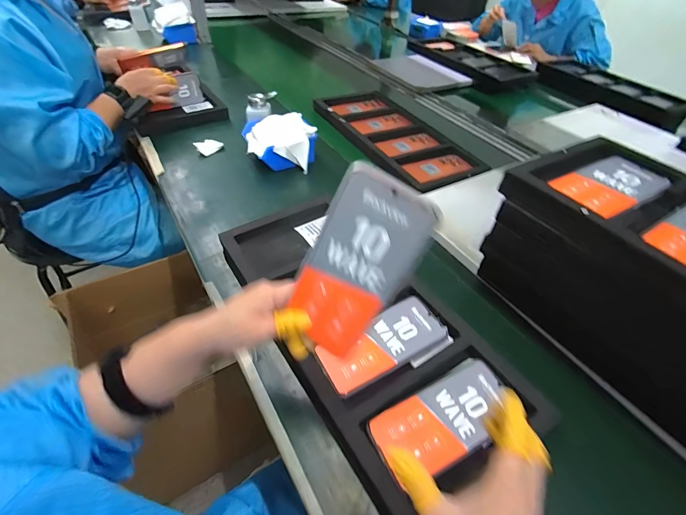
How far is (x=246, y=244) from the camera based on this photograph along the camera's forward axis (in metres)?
0.58

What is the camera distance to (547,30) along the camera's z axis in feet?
4.92

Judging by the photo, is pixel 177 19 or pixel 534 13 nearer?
pixel 177 19

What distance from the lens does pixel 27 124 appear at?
0.61 m

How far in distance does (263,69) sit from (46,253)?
1.38m

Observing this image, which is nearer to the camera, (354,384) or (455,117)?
(354,384)

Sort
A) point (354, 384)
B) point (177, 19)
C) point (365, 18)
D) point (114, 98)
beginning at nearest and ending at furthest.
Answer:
point (354, 384)
point (114, 98)
point (177, 19)
point (365, 18)

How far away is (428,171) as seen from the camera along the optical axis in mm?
783

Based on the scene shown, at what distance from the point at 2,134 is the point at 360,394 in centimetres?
73.1

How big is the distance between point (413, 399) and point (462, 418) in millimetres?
56

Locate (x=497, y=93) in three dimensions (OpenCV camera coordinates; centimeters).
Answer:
(53.5, -56.8, 118.9)

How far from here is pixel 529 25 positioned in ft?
5.08

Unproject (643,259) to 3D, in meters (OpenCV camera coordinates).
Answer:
(0.288, 0.002, 0.328)

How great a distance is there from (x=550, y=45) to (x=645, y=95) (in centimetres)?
55.9

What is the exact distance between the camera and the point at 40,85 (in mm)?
608

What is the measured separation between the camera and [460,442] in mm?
370

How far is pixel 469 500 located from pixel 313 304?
0.607ft

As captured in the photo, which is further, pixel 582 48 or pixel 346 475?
pixel 582 48

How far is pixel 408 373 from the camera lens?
418mm

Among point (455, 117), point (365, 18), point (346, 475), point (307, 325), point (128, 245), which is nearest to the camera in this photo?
point (307, 325)

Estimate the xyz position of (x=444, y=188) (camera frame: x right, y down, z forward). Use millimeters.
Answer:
(211, -143, 713)

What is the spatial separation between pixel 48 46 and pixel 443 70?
1135mm

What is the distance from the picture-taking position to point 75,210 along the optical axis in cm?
84.0
